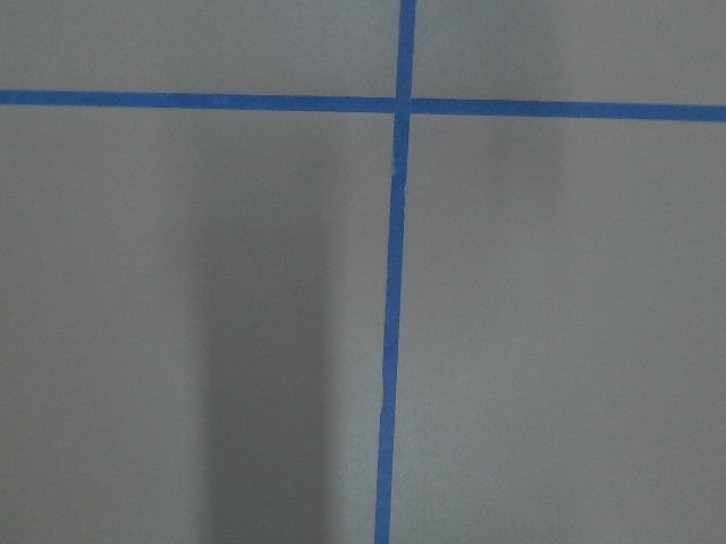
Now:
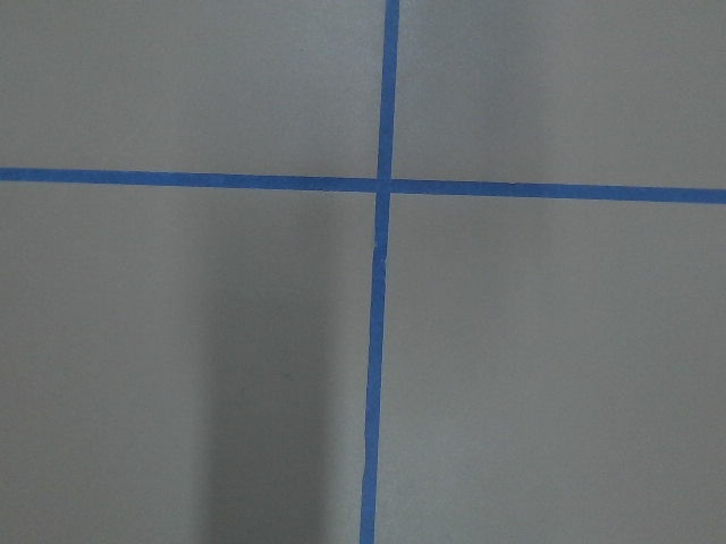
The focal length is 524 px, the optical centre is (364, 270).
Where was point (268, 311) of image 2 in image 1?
[279, 243]
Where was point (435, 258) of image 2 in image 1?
[457, 185]
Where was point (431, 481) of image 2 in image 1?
[452, 418]
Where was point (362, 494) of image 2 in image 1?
[380, 432]
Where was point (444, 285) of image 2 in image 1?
[467, 213]
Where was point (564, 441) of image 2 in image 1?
[592, 377]
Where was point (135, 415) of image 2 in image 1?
[142, 352]
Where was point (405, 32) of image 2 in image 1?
out of view
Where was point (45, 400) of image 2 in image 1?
[48, 338]
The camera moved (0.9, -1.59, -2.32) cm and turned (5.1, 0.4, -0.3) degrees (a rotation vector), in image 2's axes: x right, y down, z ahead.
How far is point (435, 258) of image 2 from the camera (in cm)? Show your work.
Match in image 1: (457, 185)
Lens distortion: small
Without the rotation = (457, 185) rotated by (-5.1, -0.4, 0.3) degrees = (453, 233)
Disparity in y = 233 - 258 = -25 px
Pixels from centre = 233 - 270 = -37 px
Depth = (focal length * move down - pixels from centre * move ahead) / disparity = (524 * (-1.59) - (-37) * (-2.32)) / (-25) = (-833.16 - 85.84) / (-25) = -919 / (-25) = 36.8 cm
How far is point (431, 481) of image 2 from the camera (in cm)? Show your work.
Match in image 1: (452, 418)
Lens distortion: small
Without the rotation = (452, 418) rotated by (-5.1, -0.4, 0.3) degrees = (450, 470)
Disparity in x = 450 - 431 = 19 px
Pixels from centre = 450 - 364 = 86 px
Depth = (focal length * move right - pixels from centre * move ahead) / disparity = (524 * 0.9 - 86 * (-2.32)) / 19 = (471.6 - (-199.52)) / 19 = 671.12 / 19 = 35.3 cm
